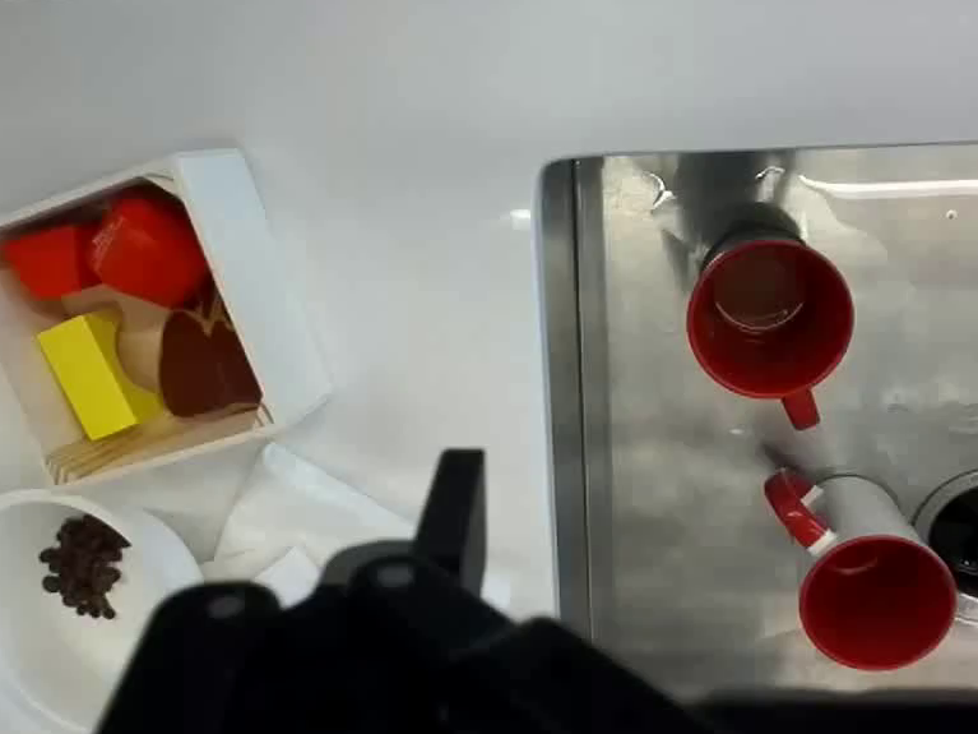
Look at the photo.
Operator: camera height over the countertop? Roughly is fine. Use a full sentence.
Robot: The camera is 45 cm above the countertop.
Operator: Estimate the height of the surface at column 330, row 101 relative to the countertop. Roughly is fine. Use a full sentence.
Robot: Relative to the countertop, the height of the surface at column 330, row 101 is 0 cm.
